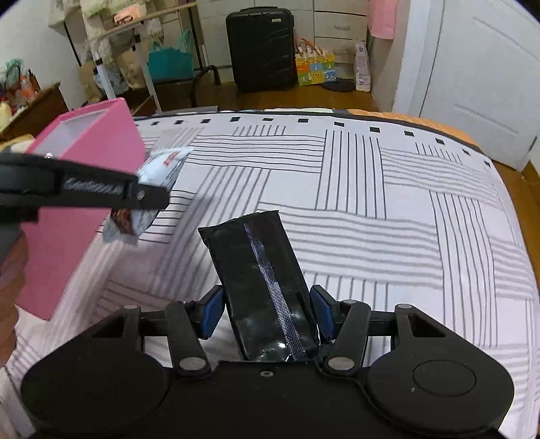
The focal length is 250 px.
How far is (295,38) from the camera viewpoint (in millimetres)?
1180

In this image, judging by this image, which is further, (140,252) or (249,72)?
(249,72)

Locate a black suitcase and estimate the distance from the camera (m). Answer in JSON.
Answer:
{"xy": [260, 51], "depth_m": 1.110}

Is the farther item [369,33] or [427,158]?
[369,33]

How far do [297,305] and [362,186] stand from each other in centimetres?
18.1

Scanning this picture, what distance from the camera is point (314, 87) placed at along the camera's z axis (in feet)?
4.393

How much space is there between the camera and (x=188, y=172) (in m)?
0.298

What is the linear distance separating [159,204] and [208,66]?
1.635m

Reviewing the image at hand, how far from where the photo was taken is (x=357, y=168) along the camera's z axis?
0.273 m

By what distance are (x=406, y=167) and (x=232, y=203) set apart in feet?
0.705

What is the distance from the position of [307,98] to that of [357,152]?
46.63 inches

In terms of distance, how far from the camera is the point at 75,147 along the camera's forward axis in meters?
0.205

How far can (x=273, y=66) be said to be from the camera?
119.3 centimetres

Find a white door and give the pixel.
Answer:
(479, 74)

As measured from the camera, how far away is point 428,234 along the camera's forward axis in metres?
0.211

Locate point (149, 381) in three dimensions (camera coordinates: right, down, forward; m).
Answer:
(-0.027, 0.035, 0.047)

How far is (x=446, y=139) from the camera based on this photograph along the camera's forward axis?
30.4cm

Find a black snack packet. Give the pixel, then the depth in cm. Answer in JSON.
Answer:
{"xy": [260, 280], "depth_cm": 13.4}

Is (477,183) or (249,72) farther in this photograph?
(249,72)

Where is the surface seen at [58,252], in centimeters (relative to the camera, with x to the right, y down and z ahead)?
(-22.9, 2.0, 20.7)

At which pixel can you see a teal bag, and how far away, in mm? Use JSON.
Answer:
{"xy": [168, 64], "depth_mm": 1087}

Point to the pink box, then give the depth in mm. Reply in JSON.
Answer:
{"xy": [69, 239], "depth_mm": 222}
